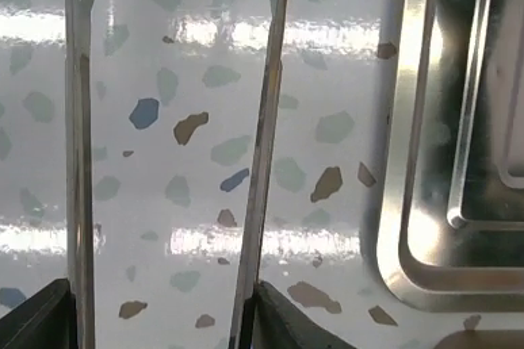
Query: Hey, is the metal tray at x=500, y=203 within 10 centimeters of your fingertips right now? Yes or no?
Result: No.
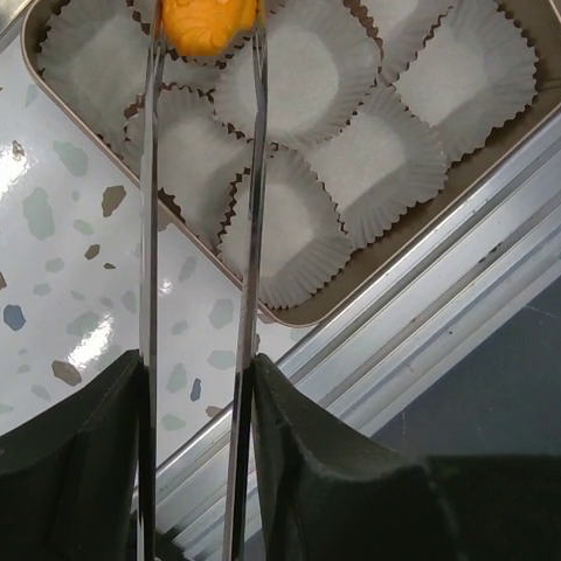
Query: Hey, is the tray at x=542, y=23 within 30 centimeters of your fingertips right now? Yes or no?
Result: Yes.
